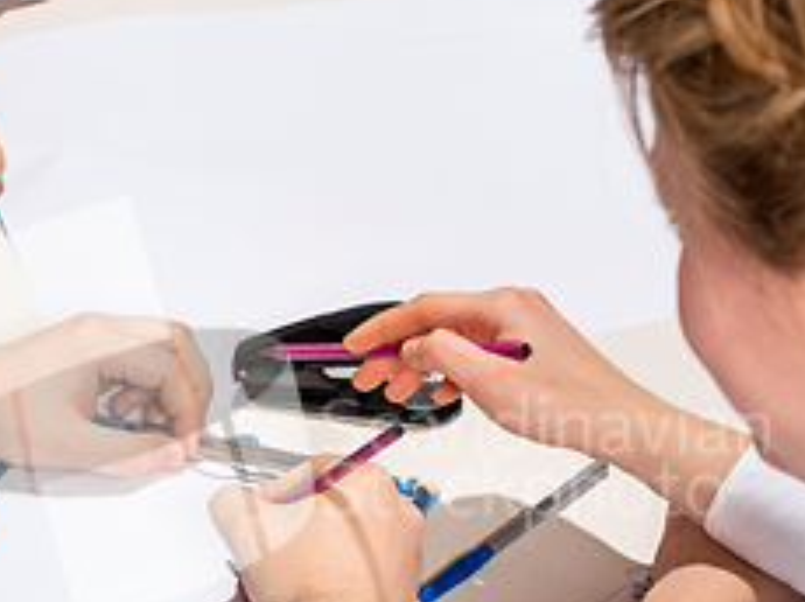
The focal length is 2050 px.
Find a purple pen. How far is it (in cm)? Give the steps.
Pixel: (379, 351)
Endpoints: (271, 351), (526, 348)
Size in the image = √((526 − 271)² + (351 − 348)²) = 255 px
True size ≈ 14.3 cm
Distance from the camera = focal length × true size ÷ size in the image = 2050 × 14.3 ÷ 255 = 115.0 cm
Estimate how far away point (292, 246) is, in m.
1.240
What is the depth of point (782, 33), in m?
0.795
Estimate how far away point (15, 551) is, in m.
1.079
